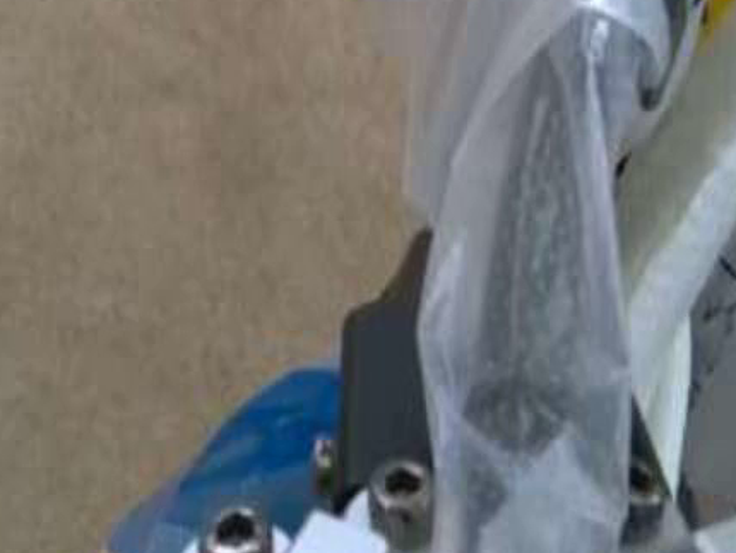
Determine the distance from the surface at <194, 57> to the surface at <151, 160>.
A. 8 cm
B. 21 cm
C. 13 cm
Answer: A
Tell me the distance from the camera to the surface at <151, 160>.
A. 60 cm
B. 35 cm
C. 104 cm
D. 20 cm
Answer: A
Depth estimate for the surface at <269, 81>, please.
A. 37 cm
B. 66 cm
C. 117 cm
Answer: B
does the surface at <302, 221> exceed 80 cm in distance from the camera
A. No
B. Yes
Answer: A
